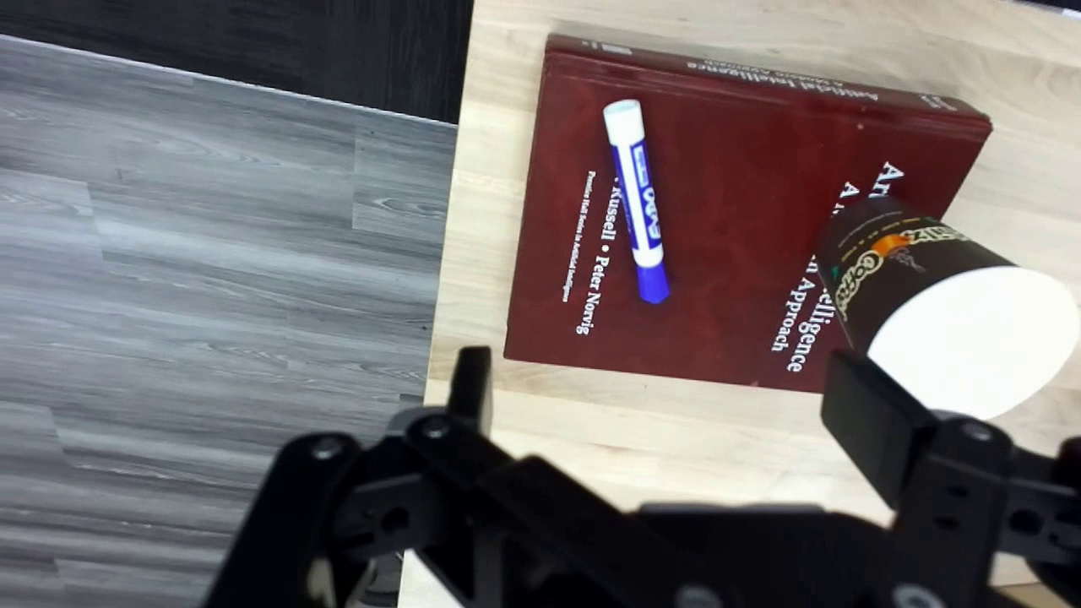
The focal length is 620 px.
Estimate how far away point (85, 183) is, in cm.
129.5
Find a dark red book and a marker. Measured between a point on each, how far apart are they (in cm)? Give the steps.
Dark red book: pixel (779, 144), depth: about 33.5 cm
Marker: pixel (625, 125), depth: about 31.6 cm
Difference across the image: about 8.6 cm
Depth difference = 33.5 - 31.6 = 1.9 cm
Total distance = sqrt(difference across the image^2 + depth difference^2) = sqrt(8.6^2 + 1.9^2) = 8.8 cm
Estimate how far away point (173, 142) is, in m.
1.247
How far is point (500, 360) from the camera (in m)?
0.461
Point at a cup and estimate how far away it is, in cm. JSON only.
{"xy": [958, 317], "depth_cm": 26.5}
